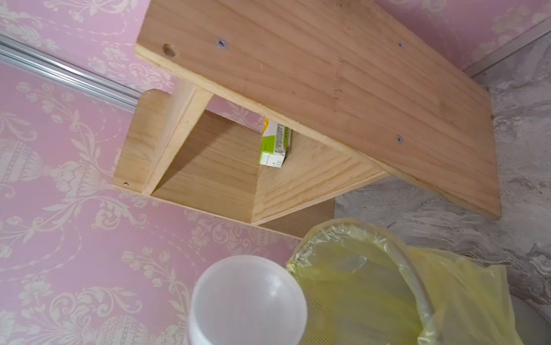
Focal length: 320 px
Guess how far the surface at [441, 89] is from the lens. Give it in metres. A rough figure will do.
That's 0.43 m.
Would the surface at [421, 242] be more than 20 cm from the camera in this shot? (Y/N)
Y
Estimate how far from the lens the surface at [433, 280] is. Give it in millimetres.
About 222 mm.
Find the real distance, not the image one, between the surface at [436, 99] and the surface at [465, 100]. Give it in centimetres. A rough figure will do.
7 cm
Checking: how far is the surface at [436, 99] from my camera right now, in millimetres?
Somewhere near 419 mm.
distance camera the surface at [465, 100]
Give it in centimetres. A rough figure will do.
It's 46 cm away.
